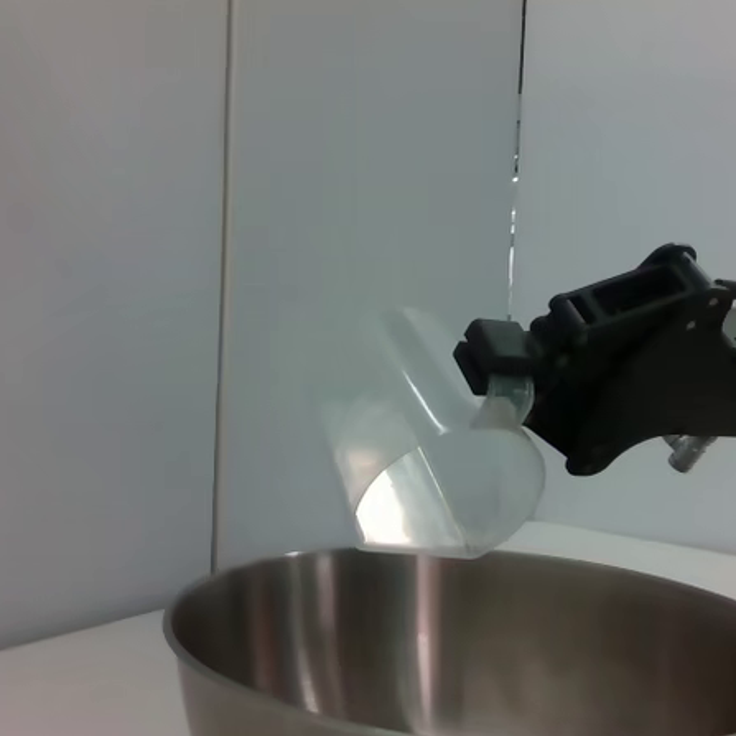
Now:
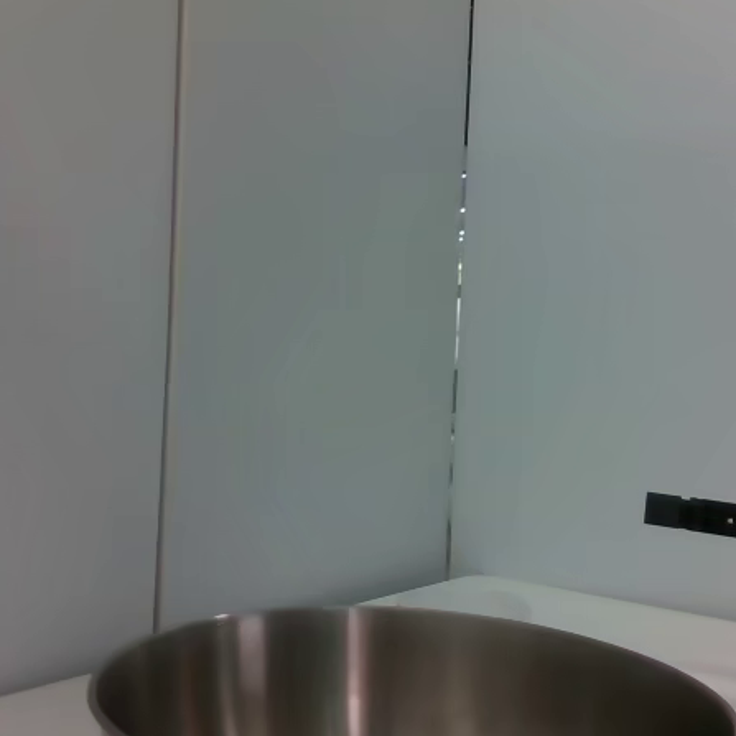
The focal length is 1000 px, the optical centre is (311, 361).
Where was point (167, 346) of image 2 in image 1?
[226, 289]
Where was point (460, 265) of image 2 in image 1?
[512, 212]
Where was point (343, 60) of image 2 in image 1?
out of view
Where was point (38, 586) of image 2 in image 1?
[102, 526]
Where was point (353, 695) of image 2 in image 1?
[422, 634]
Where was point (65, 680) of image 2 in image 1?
[129, 618]
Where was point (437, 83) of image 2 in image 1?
[497, 20]
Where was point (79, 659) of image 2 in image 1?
[143, 598]
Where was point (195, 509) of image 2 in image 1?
[253, 453]
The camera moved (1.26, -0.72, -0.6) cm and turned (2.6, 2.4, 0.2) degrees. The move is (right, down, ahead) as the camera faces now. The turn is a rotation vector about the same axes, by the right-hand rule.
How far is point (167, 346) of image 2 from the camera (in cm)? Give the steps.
Same point in image 1: (226, 289)
Lens distortion: small
Corrected for the turn = (226, 289) rotated by (-2.6, -2.4, -0.2) degrees = (184, 335)
Parallax in x = 184 - 167 = 17 px
Pixels from centre = 184 - 311 = -127 px
Depth = (focal length * move right - pixels from centre * move ahead) / parallax = (1000 * 1.26 - (-127) * (-0.6)) / 17 = (1260 - 76.2) / 17 = 1183.8 / 17 = 69.6 cm
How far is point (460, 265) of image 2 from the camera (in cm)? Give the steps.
Same point in image 1: (512, 212)
Lens distortion: small
Corrected for the turn = (512, 212) rotated by (-2.6, -2.4, -0.2) degrees = (467, 258)
Parallax in x = 467 - 460 = 7 px, too small to triangulate
Estimated depth ≈ 99.3 cm
